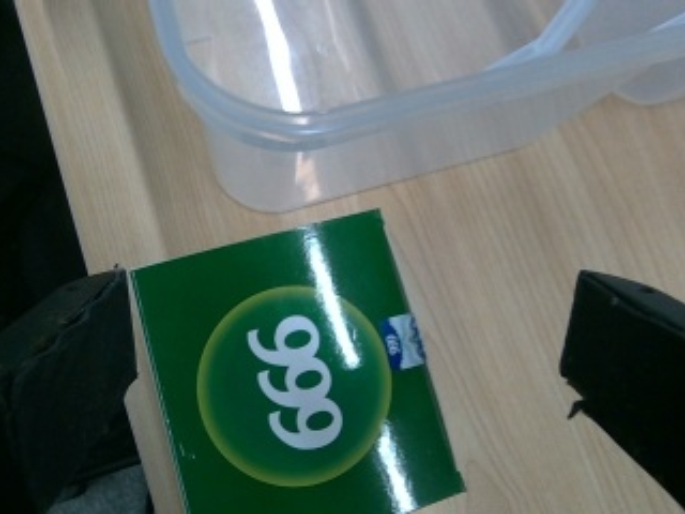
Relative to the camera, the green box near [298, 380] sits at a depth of 12.9 centimetres.
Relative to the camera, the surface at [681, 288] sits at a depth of 24.9 centimetres.
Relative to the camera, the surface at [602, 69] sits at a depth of 14.4 centimetres.
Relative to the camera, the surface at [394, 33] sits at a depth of 24.6 centimetres.
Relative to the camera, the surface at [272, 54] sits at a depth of 23.3 centimetres.
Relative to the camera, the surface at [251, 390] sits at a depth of 12.6 centimetres.
